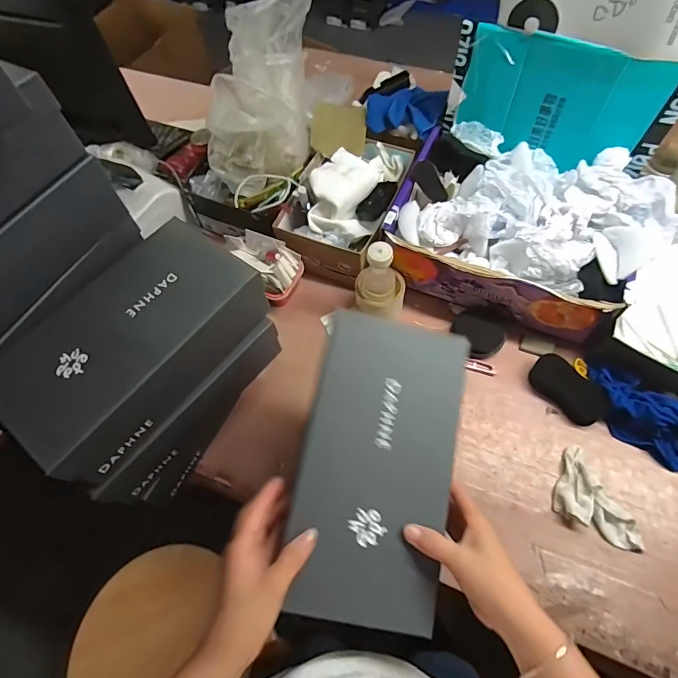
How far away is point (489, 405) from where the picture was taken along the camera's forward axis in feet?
2.320

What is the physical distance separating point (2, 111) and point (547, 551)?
83.4 centimetres

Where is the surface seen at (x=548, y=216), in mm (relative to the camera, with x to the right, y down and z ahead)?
(352, -207, 673)

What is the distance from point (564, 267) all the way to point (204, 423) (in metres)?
0.591

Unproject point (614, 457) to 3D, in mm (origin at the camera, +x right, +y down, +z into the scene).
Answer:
(442, 187, 660)

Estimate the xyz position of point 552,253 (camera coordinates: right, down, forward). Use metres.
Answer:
(0.330, -0.134, 0.620)

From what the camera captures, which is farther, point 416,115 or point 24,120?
point 416,115

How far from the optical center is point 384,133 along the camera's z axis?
34.06 inches

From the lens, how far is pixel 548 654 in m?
0.348

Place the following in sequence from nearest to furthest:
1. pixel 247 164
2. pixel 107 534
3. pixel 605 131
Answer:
pixel 605 131 → pixel 247 164 → pixel 107 534

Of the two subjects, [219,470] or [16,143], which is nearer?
[16,143]

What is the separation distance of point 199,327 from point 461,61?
633 mm

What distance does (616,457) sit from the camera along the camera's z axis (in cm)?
66.2

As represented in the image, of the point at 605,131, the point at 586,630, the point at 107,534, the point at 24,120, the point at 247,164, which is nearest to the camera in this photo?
the point at 24,120

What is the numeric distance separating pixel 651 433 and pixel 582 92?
1.786 ft

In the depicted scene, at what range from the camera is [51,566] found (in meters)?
1.692

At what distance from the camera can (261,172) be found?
781mm

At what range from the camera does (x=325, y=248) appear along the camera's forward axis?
80.2 centimetres

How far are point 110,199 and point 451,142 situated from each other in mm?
593

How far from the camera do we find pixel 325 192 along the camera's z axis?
73.2 centimetres

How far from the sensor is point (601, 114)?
63.2 centimetres

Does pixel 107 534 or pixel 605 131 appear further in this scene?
pixel 107 534

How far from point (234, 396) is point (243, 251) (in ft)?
0.984
